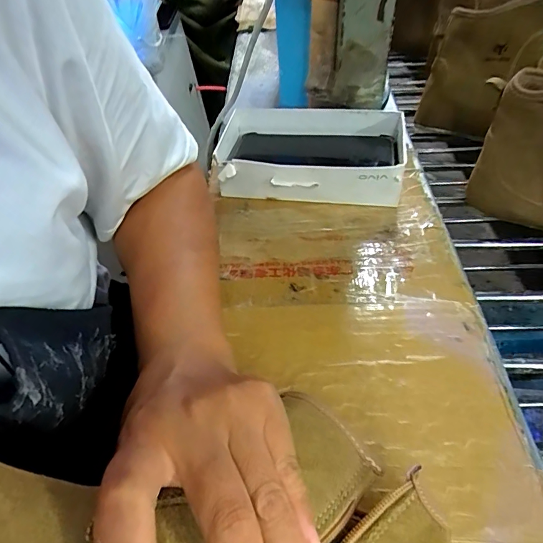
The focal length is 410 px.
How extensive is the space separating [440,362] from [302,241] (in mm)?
163

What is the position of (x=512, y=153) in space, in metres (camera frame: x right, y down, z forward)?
(0.229, -0.112, 0.392)

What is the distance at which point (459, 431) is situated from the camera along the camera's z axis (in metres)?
0.257

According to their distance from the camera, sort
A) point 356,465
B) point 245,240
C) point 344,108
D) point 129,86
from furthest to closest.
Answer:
point 344,108
point 245,240
point 129,86
point 356,465

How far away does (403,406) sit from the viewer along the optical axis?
0.270 metres

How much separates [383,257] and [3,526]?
318 millimetres

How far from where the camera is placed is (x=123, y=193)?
287mm

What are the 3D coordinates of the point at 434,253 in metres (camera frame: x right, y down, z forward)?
(0.146, -0.016, 0.367)

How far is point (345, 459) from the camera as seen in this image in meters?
0.204

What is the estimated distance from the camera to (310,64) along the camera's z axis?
1.491ft

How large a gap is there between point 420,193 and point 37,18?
0.355m

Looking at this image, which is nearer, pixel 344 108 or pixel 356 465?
pixel 356 465

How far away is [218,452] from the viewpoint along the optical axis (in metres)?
0.163

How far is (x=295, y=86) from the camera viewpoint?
493 mm

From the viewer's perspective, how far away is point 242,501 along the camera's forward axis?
0.149 metres

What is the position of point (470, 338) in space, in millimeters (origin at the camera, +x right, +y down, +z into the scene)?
(147, 49, 304)

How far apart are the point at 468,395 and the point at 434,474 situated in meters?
0.058

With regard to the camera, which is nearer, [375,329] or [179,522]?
[179,522]

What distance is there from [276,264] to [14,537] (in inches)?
10.80

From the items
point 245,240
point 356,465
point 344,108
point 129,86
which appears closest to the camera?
point 356,465

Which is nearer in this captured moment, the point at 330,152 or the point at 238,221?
the point at 238,221

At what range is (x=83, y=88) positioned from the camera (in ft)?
0.675

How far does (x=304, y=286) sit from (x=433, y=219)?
0.150 metres
